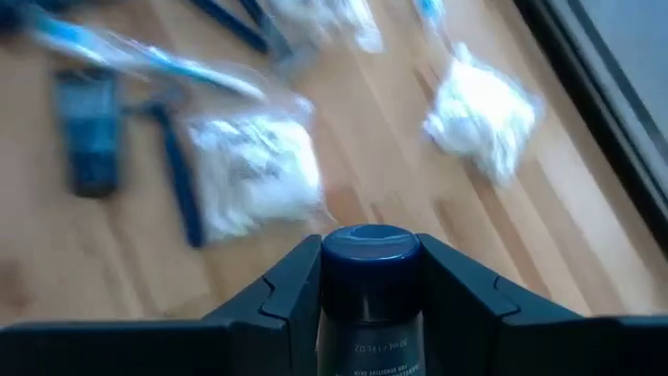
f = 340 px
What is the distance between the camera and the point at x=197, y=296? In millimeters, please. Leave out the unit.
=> 235
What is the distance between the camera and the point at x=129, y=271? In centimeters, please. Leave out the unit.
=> 23.1
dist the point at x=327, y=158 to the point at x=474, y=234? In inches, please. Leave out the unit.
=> 5.4
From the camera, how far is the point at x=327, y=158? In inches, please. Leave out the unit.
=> 10.7
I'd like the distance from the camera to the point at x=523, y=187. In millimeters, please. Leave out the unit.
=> 296
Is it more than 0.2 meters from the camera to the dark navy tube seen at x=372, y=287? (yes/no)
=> no
